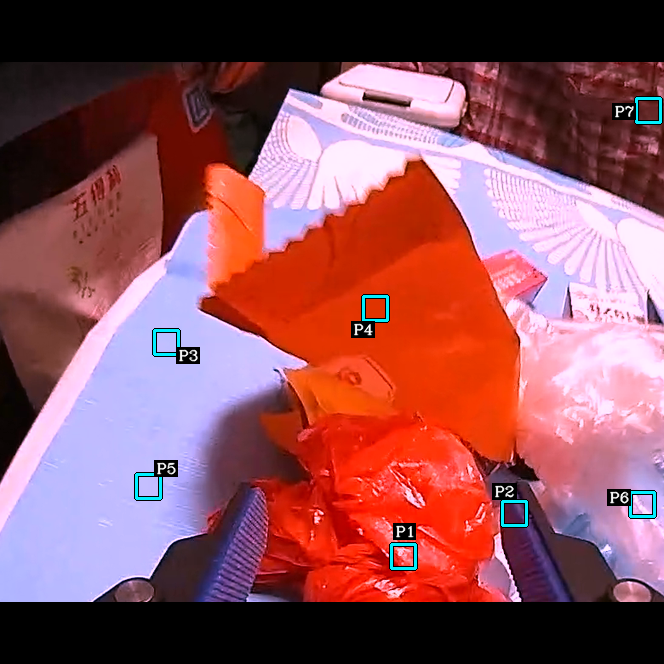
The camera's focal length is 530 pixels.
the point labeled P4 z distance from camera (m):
0.132
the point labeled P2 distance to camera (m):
0.099
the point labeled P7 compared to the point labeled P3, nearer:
point labeled P3
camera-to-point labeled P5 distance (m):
0.207
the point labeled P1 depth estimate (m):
0.125
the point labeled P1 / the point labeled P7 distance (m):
0.778
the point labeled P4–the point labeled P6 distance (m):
0.112
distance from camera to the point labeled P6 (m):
0.146
